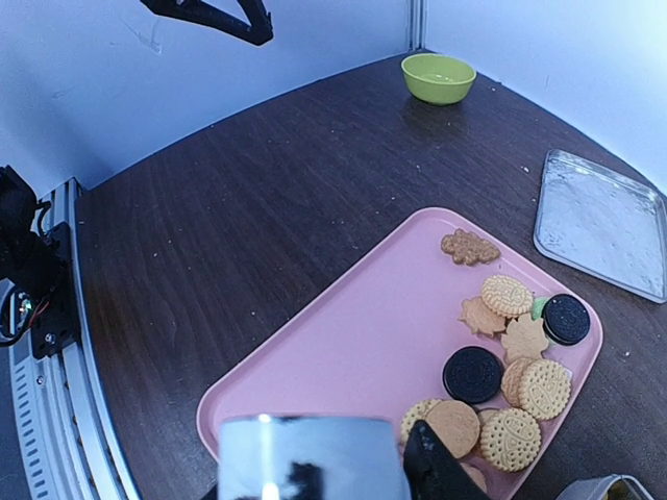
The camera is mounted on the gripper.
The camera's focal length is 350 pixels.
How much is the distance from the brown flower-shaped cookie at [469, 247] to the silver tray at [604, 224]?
About 7.6 in, straight-line.
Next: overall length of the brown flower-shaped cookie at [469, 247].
It's 2.0 in long.
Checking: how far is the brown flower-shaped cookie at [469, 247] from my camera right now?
I'd estimate 12.4 in.
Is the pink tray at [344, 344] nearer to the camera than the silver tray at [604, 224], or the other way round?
The nearer one is the pink tray.
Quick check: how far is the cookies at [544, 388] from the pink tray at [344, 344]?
About 6.4 in.
